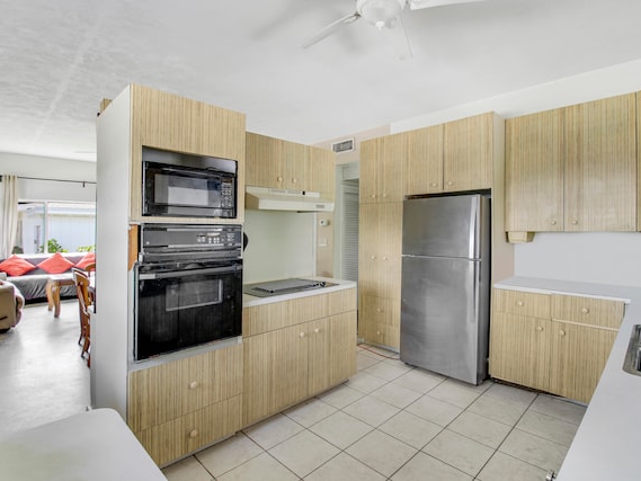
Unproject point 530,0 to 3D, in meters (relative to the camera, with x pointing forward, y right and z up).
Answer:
(2.12, 1.26, 1.44)

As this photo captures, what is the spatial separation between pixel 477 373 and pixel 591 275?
1.31 metres

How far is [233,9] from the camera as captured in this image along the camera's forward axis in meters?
2.21

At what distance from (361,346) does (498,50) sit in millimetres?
3157

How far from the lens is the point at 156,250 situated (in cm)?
184

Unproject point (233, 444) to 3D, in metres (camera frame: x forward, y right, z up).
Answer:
(2.24, -0.55, -1.29)

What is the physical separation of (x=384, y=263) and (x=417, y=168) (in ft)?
3.44

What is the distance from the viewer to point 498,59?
9.26 ft

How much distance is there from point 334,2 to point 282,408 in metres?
2.70

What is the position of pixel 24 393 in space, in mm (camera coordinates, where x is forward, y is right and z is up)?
(3010, -2503, -1295)

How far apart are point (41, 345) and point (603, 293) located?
5697 millimetres

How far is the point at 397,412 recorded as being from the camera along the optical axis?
264 centimetres

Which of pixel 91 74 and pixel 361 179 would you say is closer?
pixel 91 74

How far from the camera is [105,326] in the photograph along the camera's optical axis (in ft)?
6.87

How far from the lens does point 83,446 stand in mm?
774

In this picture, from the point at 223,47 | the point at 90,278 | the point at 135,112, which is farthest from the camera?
the point at 90,278

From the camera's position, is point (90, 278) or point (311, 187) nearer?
point (311, 187)

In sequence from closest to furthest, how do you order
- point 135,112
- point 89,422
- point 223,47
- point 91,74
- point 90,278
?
point 89,422 < point 135,112 < point 223,47 < point 91,74 < point 90,278

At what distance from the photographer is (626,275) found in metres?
2.88

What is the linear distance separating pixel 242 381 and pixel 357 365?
160 centimetres

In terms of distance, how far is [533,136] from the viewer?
10.1 feet

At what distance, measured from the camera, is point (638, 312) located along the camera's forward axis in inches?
75.2

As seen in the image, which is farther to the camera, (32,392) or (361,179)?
(361,179)
